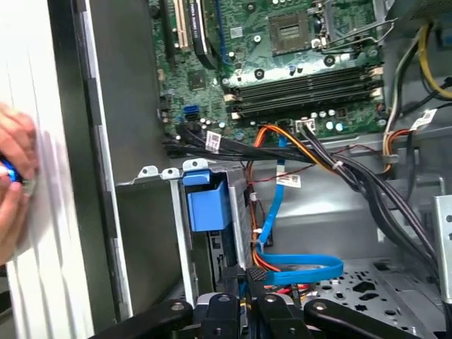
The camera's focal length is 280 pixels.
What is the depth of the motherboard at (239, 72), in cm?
30.2
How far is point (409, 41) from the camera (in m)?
0.288
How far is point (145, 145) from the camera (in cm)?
26.9
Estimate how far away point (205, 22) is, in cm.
25.2
